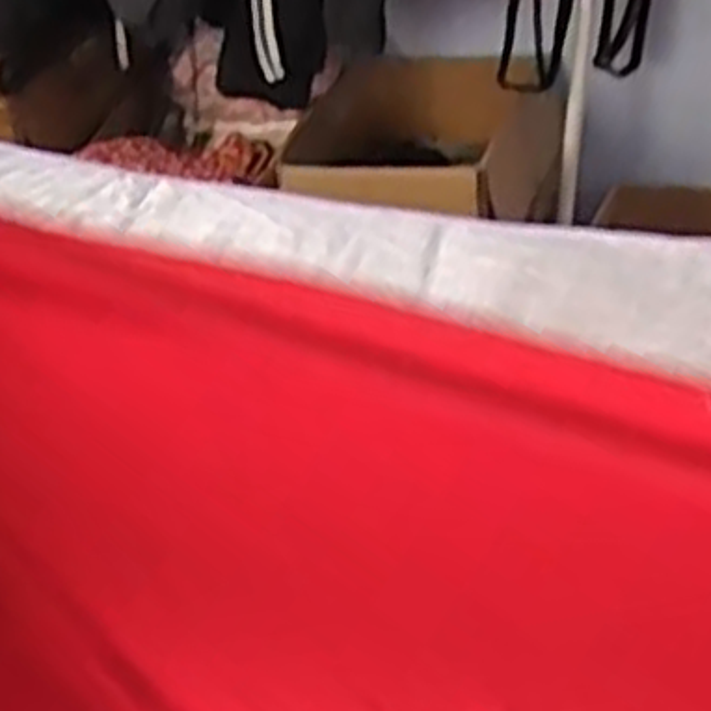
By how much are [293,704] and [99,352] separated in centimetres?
18.3

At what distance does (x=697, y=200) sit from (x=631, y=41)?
289 mm

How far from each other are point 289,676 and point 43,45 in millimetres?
1288

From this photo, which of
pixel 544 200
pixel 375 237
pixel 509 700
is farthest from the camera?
pixel 544 200

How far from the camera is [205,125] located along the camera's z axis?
174.1 centimetres

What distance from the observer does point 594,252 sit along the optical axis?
1089mm

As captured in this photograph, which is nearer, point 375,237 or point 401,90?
point 375,237

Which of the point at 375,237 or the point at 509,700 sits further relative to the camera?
the point at 375,237

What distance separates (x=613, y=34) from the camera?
157.4cm

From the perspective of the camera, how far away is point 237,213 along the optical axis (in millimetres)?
1151

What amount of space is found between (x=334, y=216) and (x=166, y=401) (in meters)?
0.852

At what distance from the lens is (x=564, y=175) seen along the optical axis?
5.371ft

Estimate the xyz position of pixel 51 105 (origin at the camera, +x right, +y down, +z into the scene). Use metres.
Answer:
(-0.421, -0.347, 1.610)

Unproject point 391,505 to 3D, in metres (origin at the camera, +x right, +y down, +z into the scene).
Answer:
(0.010, 0.042, 0.340)

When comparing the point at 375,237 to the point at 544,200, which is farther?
the point at 544,200

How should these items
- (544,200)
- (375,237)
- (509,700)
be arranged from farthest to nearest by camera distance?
1. (544,200)
2. (375,237)
3. (509,700)

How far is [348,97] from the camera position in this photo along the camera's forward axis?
175.7 centimetres

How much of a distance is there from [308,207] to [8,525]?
2.859 feet

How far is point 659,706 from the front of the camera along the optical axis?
0.415 metres

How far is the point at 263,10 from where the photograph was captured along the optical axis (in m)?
1.404

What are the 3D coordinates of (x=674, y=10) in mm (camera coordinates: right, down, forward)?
(433, -474, 1679)

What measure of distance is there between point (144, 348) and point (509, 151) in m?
1.293

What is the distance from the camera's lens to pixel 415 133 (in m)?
1.780
